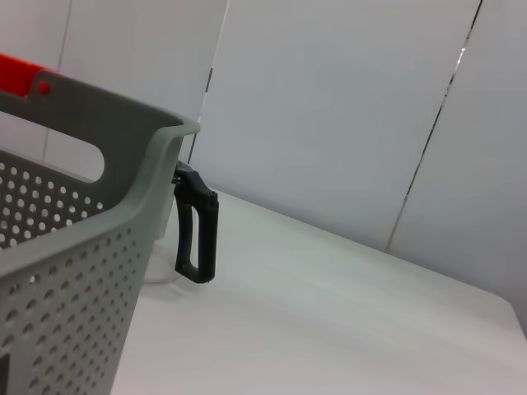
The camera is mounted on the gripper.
<question>If you measured from the camera, would the grey-green storage bin located at (70, 280) or the black handle located at (191, 191) be closer?</question>
<answer>grey-green storage bin</answer>
<question>Estimate the distance that separates the grey-green storage bin located at (70, 280) and the black handle located at (191, 191). Use metres. Roughly is fine. Just the number.</question>
<answer>0.27</answer>
<question>What is the length of the black handle located at (191, 191) at its widest or tallest, whichever is longer in metres? Roughly is fine. Just the number.</question>
<answer>0.11</answer>
